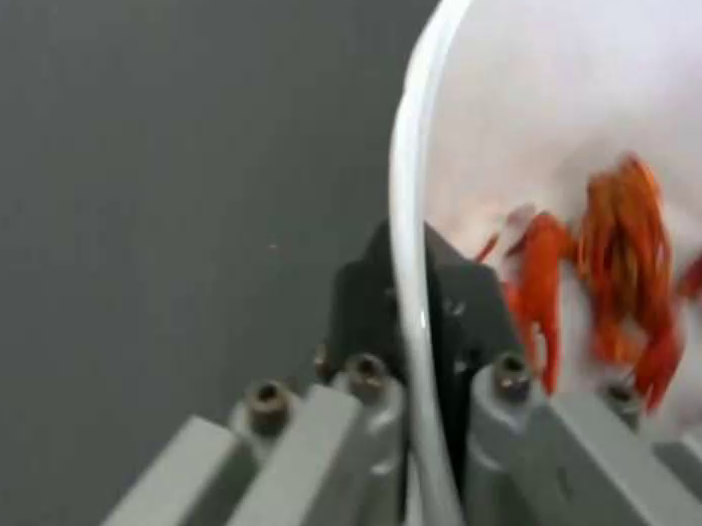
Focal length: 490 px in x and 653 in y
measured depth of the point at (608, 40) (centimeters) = 19
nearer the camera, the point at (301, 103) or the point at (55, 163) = point at (55, 163)
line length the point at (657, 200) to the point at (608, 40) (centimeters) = 6
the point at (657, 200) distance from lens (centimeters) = 21
